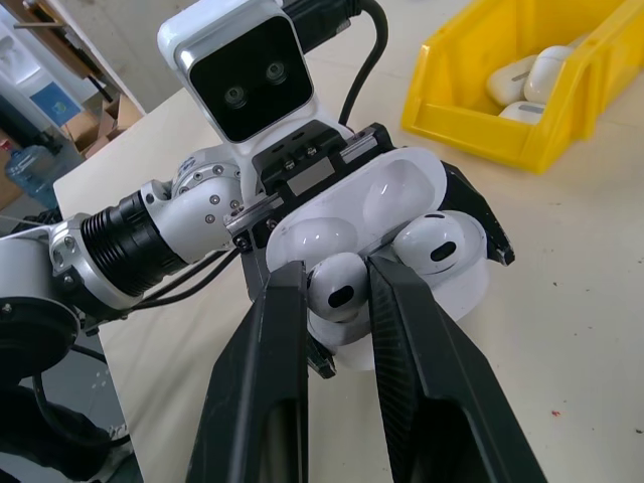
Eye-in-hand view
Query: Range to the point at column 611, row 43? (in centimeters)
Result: Roughly 24.7 centimeters from the viewpoint.
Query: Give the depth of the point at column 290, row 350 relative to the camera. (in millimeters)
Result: The point at column 290, row 350 sits about 65 millimeters away.
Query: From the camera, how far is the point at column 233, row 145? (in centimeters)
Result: 16.4 centimeters, roughly.
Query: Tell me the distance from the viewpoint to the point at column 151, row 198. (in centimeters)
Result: 23.2 centimeters or so.
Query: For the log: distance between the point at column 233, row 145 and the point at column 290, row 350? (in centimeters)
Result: Roughly 11.8 centimeters in a straight line.
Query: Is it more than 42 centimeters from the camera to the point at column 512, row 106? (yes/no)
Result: no
